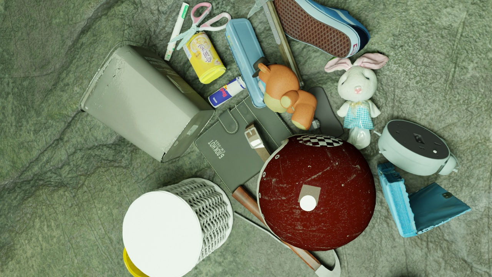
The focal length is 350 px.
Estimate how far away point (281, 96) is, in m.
0.671
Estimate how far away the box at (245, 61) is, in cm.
80.7
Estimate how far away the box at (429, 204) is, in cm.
63.0
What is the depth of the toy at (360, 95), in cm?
71.6
